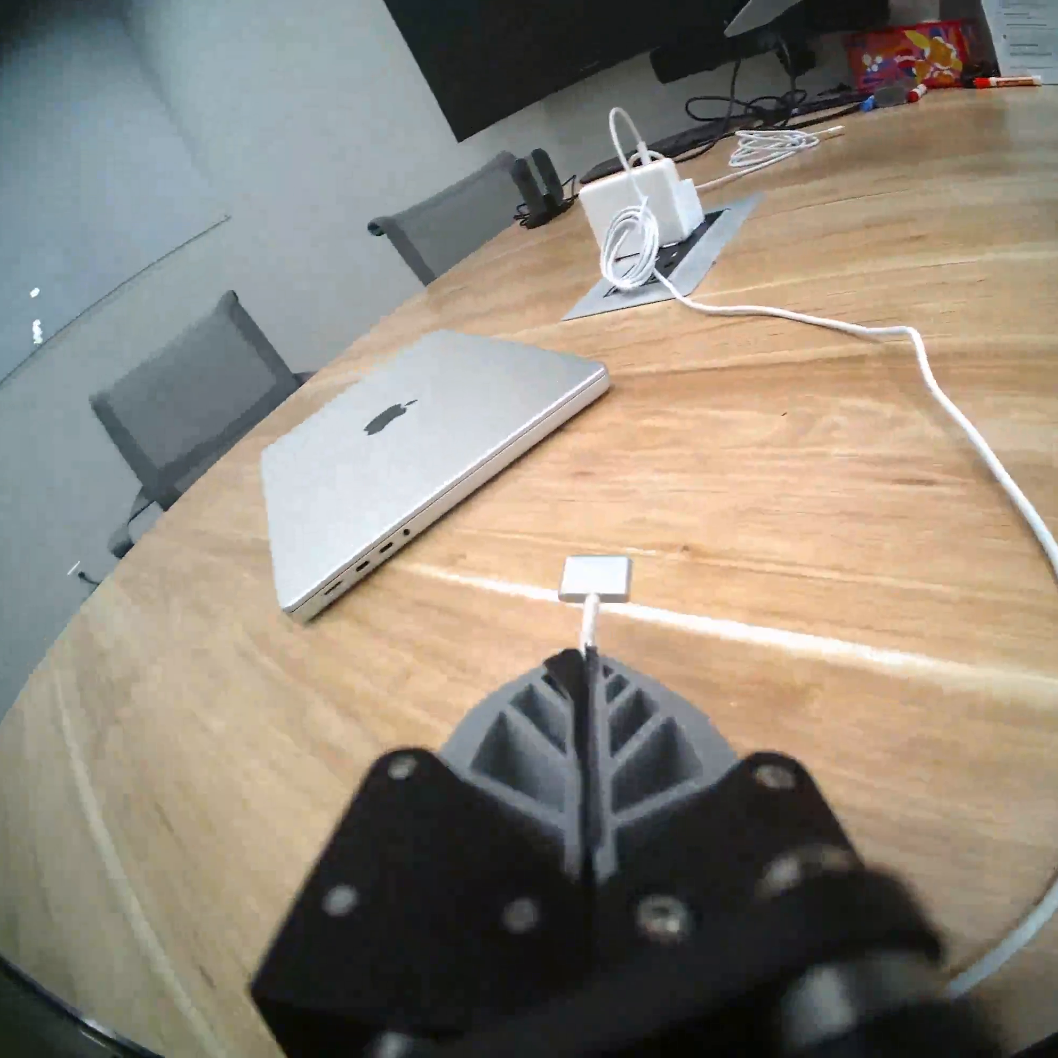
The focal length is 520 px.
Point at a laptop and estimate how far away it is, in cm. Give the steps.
Position in the image: (357, 479)
Opposite edges: (270, 547), (531, 346)
Size in pixels = sqrt((531 - 270)^2 + (547 - 346)^2) = 329 px
Physical size ≈ 22.1 cm
Depth = focal length * physical size / size in pixels = 520 * 22.1 / 329 = 34.9 cm
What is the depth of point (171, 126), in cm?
168.4
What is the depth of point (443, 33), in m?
1.017
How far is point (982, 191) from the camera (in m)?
0.325
